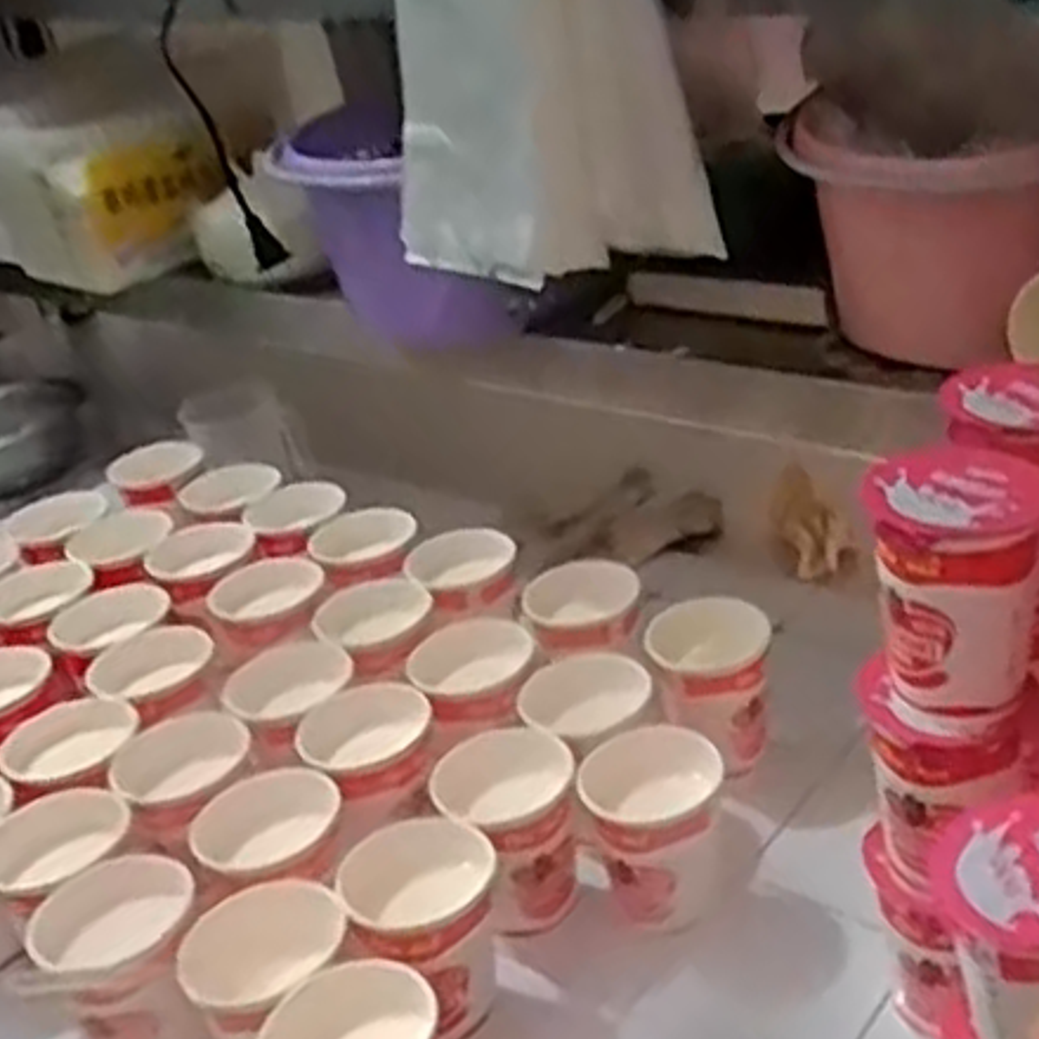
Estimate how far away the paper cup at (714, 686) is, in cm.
75.6
